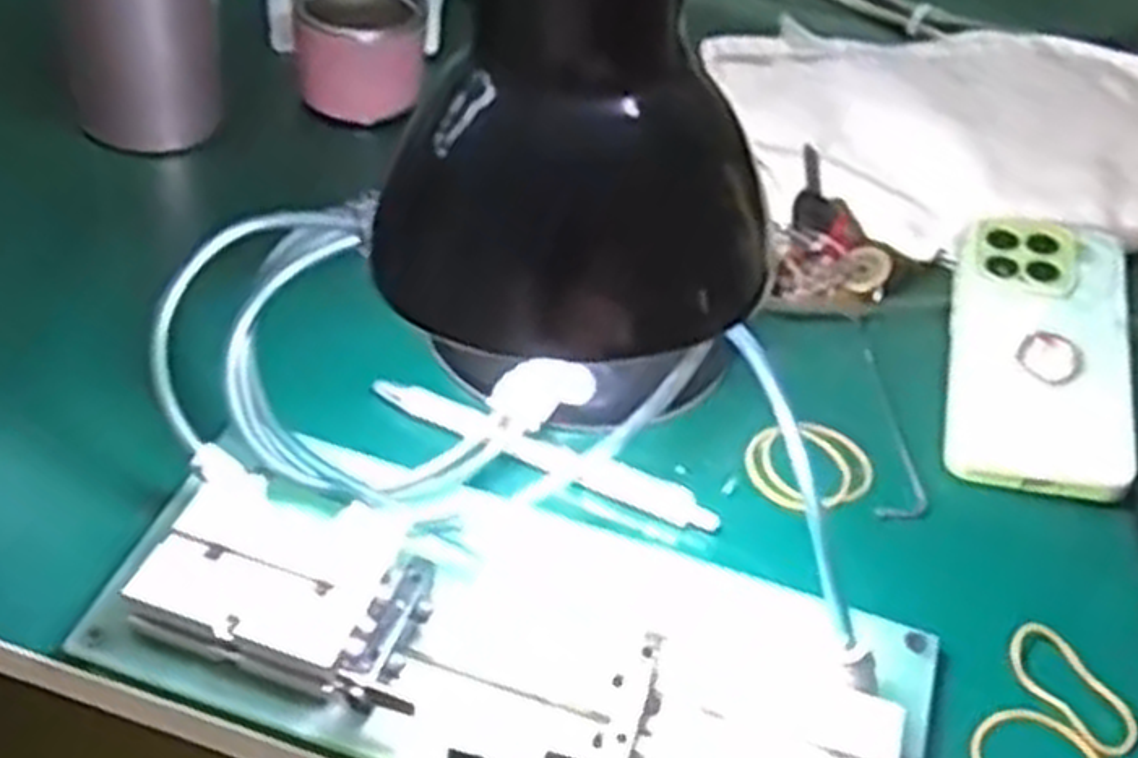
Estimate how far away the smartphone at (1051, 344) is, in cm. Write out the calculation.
Edges: (1042, 222), (1042, 495)
True span parallel to the image plane: about 12.1 cm
Span in pixels = 495 - 222 = 273 px
Focal length: about 1220 px
Distance = focal length * true span / span in pixels = 1220 * 12.1 / 273 = 54.1 cm
